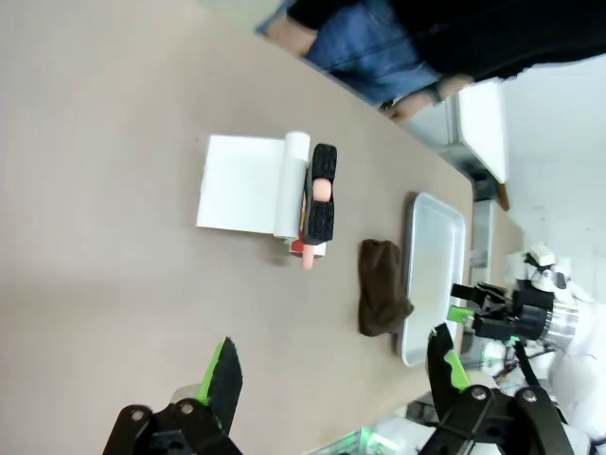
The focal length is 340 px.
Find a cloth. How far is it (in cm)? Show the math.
Position in the image: (381, 300)
Opposite edges: (385, 240), (386, 331)
Apparent size = √((386 − 385)² + (331 − 240)²) = 91 px
Real size ≈ 15.5 cm
Depth = focal length × real size / apparent size = 340 × 15.5 / 91 = 57.9 cm
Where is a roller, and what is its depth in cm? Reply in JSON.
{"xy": [308, 203], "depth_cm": 28.8}
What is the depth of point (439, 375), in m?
0.115
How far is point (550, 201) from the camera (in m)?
3.042
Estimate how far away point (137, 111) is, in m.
0.306
